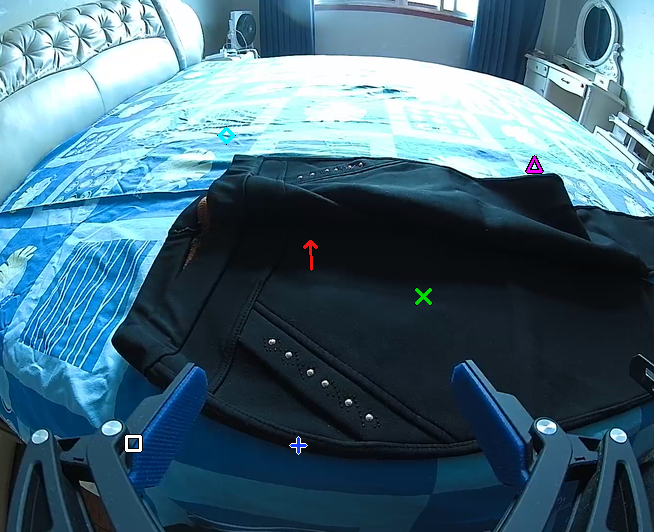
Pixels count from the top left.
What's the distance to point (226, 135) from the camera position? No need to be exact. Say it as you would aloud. Forty-nine centimetres
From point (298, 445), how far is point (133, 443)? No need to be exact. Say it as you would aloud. Eleven centimetres
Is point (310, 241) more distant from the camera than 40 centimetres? No
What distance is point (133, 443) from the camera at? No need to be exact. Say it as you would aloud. Six centimetres
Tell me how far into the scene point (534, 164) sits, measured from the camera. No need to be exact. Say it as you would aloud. Forty-three centimetres
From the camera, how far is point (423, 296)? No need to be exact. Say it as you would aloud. Twenty-two centimetres
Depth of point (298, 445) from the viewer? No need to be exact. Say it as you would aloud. Fifteen centimetres
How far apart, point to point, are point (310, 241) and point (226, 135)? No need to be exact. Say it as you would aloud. Thirty-six centimetres
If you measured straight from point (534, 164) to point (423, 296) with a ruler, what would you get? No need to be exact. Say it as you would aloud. Forty-two centimetres
